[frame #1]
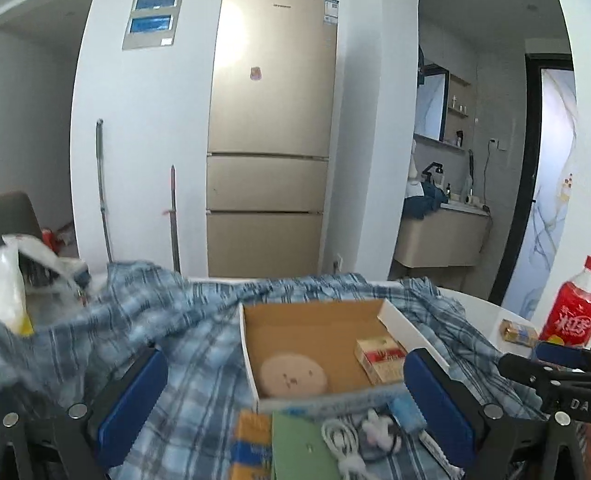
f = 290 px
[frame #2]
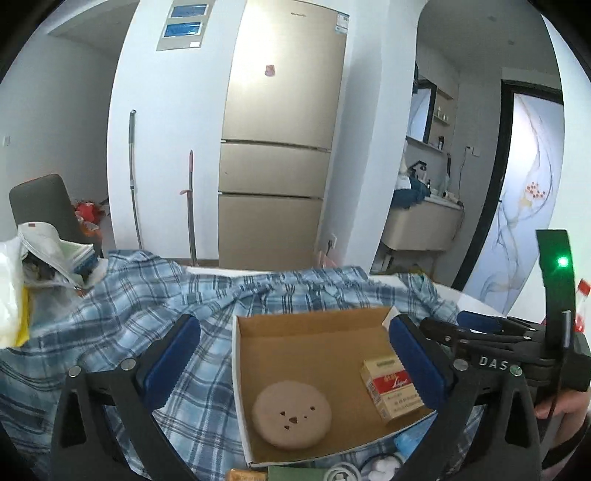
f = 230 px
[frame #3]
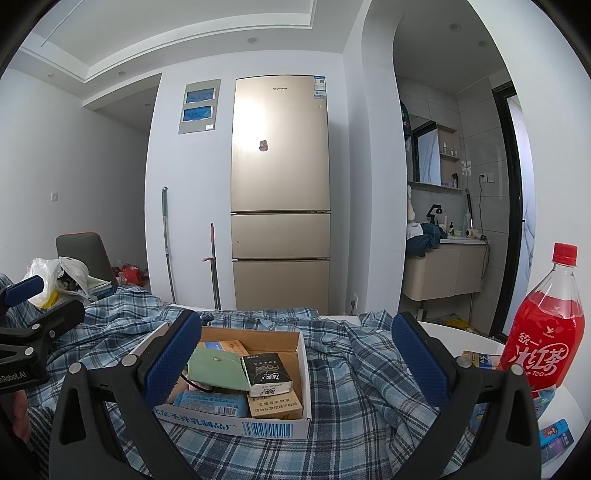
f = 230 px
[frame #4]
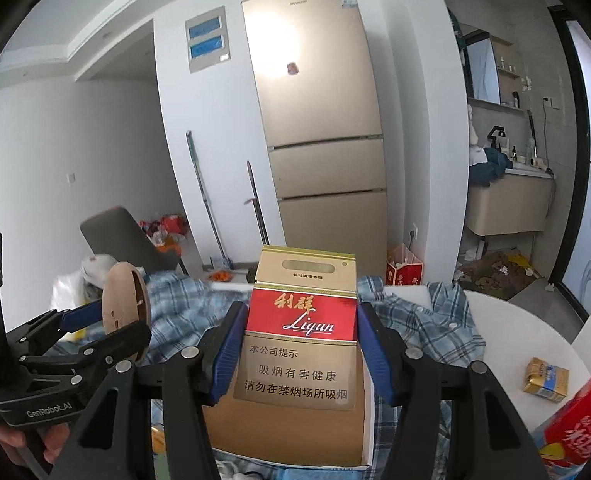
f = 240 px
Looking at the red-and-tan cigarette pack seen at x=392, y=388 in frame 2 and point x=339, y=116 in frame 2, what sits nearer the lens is the red-and-tan cigarette pack seen at x=392, y=388 in frame 2.
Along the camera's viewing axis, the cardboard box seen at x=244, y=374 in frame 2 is 23 cm out.
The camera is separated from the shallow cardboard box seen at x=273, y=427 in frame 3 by 17 cm.
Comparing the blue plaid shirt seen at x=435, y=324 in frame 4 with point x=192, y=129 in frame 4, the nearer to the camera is the blue plaid shirt seen at x=435, y=324 in frame 4.
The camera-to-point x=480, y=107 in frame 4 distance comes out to 108 cm.
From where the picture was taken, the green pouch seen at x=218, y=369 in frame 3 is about 23 cm away.
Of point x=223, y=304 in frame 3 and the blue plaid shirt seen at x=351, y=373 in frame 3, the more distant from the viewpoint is point x=223, y=304 in frame 3.
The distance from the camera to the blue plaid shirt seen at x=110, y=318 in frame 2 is 23 cm.
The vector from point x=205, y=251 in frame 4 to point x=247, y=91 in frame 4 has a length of 134 cm.
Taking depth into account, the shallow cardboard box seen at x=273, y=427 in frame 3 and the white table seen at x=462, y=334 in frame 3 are 41 cm apart.
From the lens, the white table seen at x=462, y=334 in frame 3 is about 35 cm away.
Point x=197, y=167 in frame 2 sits 135 cm from the camera.
